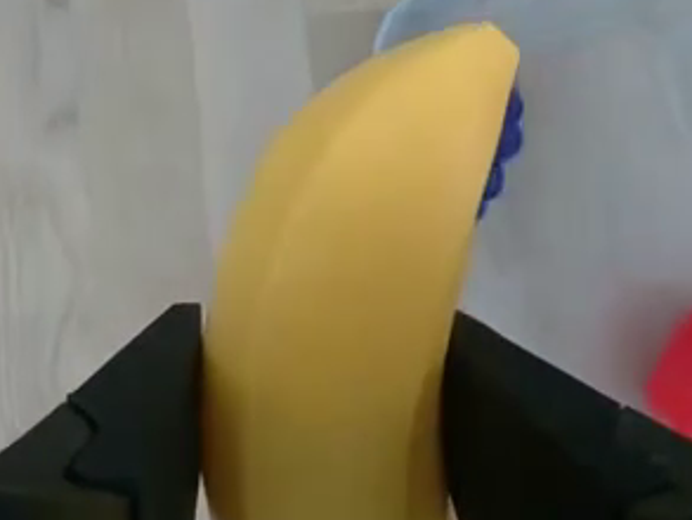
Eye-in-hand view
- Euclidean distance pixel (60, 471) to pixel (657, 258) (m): 0.29
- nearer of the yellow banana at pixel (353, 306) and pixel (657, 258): yellow banana at pixel (353, 306)
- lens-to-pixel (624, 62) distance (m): 0.31
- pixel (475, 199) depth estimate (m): 0.09
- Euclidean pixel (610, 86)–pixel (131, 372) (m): 0.28
